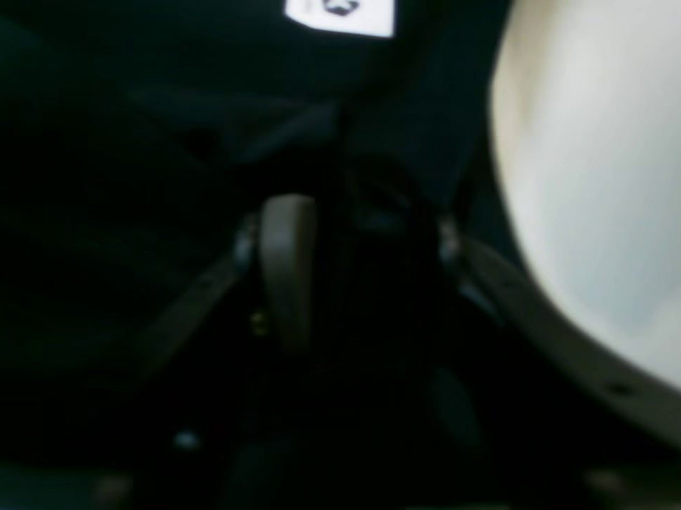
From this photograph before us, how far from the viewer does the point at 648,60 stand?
0.145m

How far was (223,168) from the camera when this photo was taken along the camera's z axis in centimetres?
13.0

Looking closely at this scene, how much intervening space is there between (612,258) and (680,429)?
126 mm

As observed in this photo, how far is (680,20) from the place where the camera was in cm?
14.3

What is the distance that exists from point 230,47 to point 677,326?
20.1 cm

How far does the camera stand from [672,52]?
0.474ft

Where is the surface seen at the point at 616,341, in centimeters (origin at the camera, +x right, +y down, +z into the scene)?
(10.8, 3.4, 14.5)

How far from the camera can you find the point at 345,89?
138 mm

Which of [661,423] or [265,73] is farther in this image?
[265,73]

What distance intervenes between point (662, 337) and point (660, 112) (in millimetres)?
90

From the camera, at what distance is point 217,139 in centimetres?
13.2

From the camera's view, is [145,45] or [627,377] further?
[145,45]

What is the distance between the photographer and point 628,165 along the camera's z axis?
149 mm

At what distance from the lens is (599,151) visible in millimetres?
150

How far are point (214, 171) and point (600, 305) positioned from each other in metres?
0.153

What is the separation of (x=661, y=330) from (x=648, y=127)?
81 mm

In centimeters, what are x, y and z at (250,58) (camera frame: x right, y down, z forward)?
(-3.2, -7.0, 14.0)

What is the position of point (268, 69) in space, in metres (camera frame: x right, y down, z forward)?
(-0.025, -0.066, 0.140)

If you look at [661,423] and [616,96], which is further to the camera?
[616,96]

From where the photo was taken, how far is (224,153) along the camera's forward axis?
13.1 centimetres
